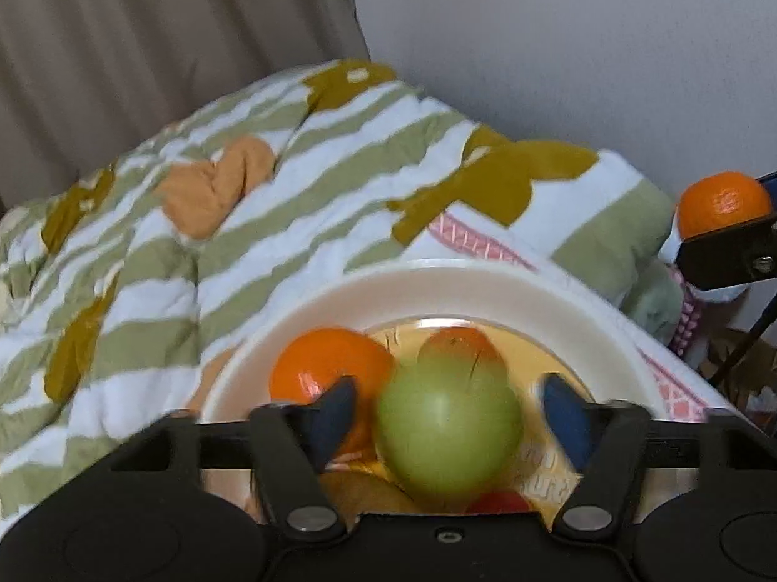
**Question:** Any idea how wide the large green apple is, in cm?
**Answer:** 5.2

**Question:** Find the depth of the large green apple. [cm]
**Answer:** 14.9

